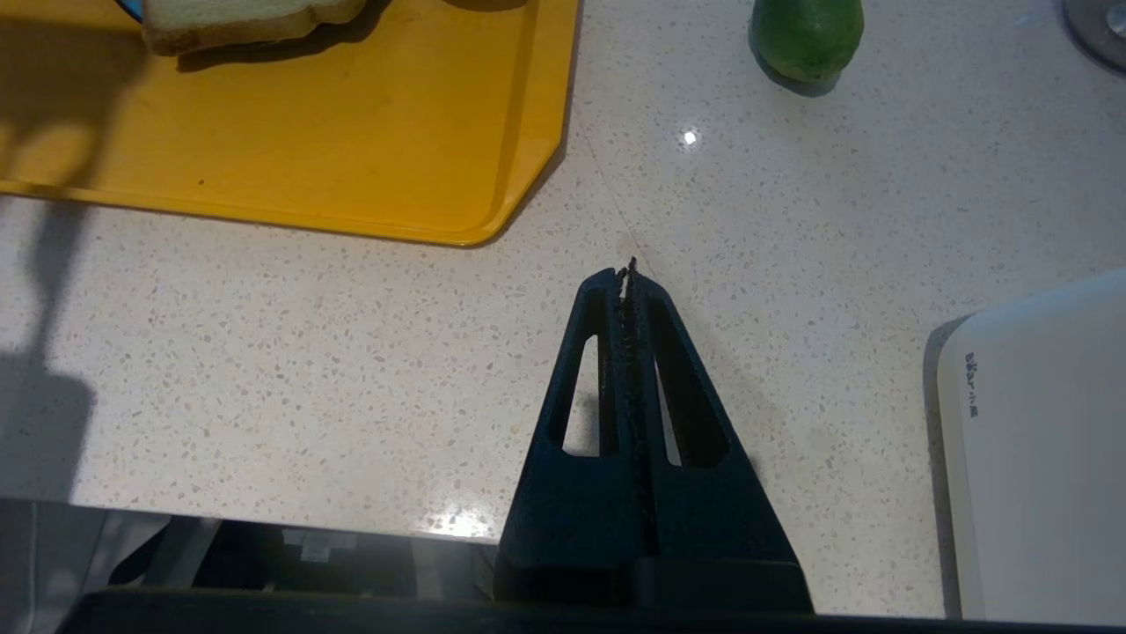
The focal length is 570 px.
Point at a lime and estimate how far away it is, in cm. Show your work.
Position in the image: (807, 32)
Edges: (755, 41), (859, 41)
Span in pixels = 859 - 755 = 104 px
Physical span ≈ 6.4 cm
Distance from the camera = focal length * physical span / span in pixels = 570 * 6.4 / 104 = 35.1 cm
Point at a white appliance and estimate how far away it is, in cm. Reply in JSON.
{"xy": [1034, 355], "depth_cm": 25.9}
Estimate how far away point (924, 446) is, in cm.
33.1
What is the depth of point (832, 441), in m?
0.328
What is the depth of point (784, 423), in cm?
32.9
